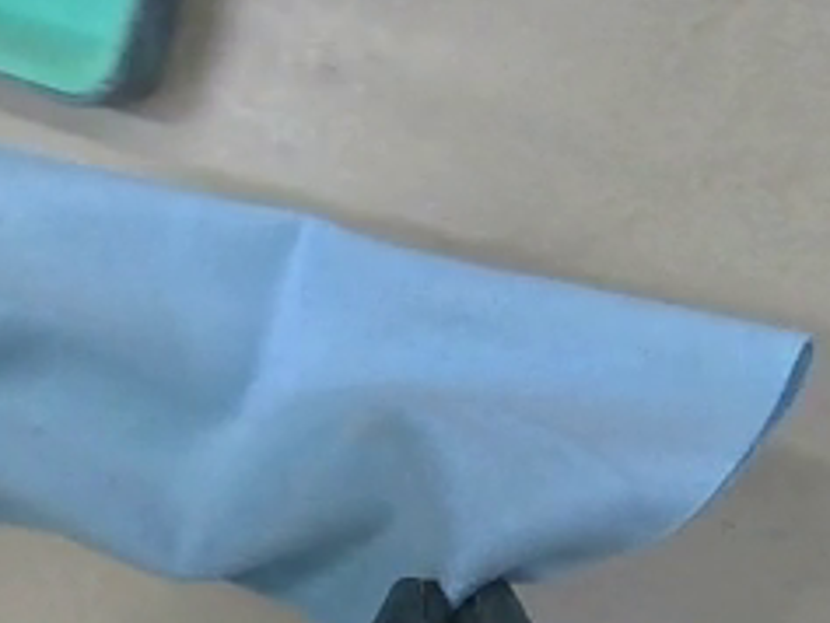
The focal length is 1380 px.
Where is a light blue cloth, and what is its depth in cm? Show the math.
Pixel: (288, 407)
Edges: (199, 576), (280, 210)
Apparent size = √((280 - 199)² + (576 - 210)²) = 375 px
Real size ≈ 4.3 cm
Distance = focal length × real size / apparent size = 1380 × 4.3 / 375 = 15.8 cm
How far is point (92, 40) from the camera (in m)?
0.22
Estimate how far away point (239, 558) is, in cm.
15.9
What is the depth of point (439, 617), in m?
0.13
